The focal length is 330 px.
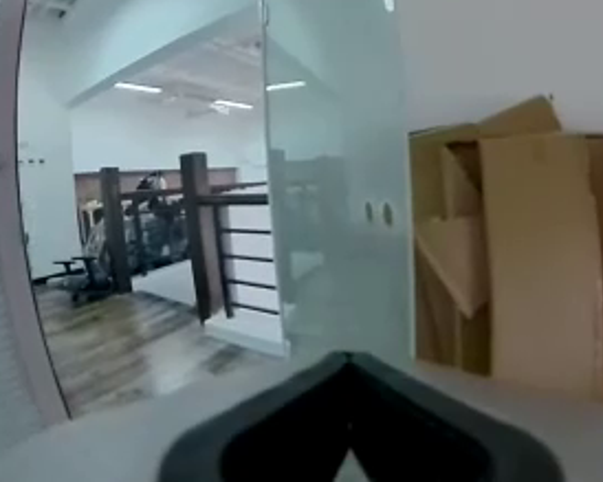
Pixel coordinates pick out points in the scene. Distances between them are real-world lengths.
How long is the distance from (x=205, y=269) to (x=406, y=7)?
1865 mm

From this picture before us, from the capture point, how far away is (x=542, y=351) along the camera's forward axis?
71.8 cm

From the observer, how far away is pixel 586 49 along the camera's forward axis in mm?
740

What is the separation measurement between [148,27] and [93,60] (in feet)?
3.171

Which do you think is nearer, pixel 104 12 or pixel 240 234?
pixel 240 234

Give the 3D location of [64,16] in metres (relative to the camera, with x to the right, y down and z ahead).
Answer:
(-2.815, -2.463, 2.889)

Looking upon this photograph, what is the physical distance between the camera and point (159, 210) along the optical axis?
3.510 meters

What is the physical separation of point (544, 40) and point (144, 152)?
158.84 inches

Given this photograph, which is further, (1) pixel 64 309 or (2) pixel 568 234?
(1) pixel 64 309

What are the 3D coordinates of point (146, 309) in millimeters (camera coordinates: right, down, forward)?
(-1296, 591, 2698)

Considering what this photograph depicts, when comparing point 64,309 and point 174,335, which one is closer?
point 174,335

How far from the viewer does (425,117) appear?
3.558 feet

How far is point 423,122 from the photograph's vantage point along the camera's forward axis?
3.584 feet

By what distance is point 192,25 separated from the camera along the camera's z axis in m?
1.873

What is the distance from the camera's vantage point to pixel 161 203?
3.549m

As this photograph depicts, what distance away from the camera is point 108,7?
7.824 ft

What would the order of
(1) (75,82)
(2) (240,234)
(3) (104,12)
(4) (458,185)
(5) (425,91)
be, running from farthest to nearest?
(1) (75,82) > (3) (104,12) > (2) (240,234) > (5) (425,91) > (4) (458,185)

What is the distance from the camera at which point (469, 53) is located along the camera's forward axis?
94.9 centimetres

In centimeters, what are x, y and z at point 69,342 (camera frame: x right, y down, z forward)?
(-161.6, 74.4, 209.9)

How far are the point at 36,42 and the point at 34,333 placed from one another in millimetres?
4013

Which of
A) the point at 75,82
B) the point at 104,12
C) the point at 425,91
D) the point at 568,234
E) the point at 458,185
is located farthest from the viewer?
the point at 75,82

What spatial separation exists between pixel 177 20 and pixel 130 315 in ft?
7.440

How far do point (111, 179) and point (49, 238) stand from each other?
1267 millimetres
